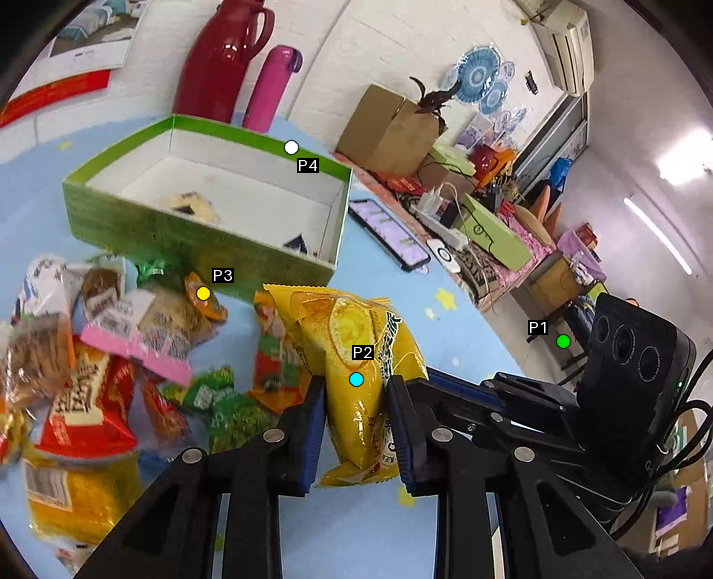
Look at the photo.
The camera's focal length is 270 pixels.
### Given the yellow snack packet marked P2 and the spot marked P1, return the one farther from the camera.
the spot marked P1

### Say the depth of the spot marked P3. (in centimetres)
18.3 cm

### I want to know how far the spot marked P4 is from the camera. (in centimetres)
29.4 cm

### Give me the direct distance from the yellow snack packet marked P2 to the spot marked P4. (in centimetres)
30.9 cm

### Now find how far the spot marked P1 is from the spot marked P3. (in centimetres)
276.1 cm

